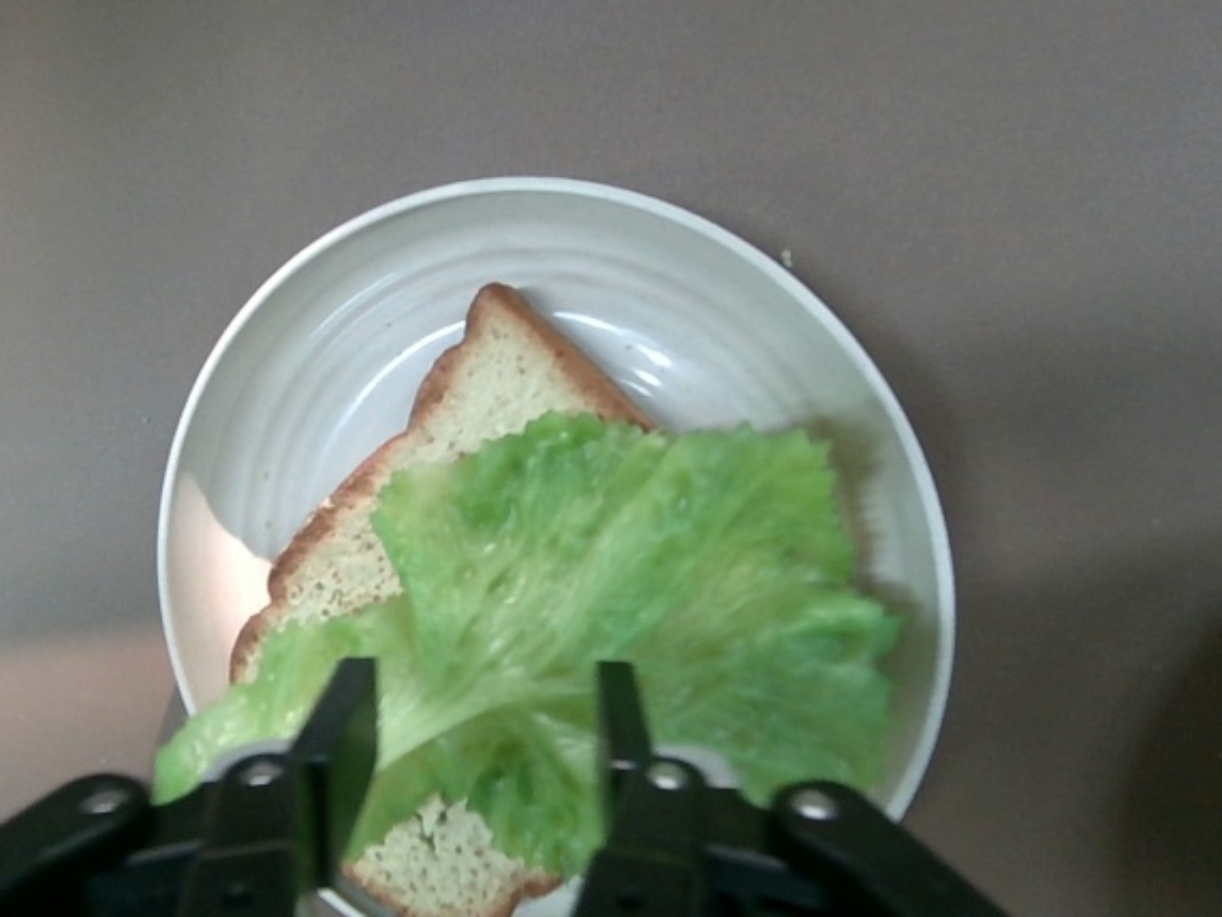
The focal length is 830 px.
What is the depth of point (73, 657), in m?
0.274
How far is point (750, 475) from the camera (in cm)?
17.1
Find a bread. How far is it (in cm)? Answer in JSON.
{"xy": [511, 370], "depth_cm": 20.3}
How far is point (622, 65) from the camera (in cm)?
21.4
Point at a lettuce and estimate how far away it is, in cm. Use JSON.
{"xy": [584, 541], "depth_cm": 17.2}
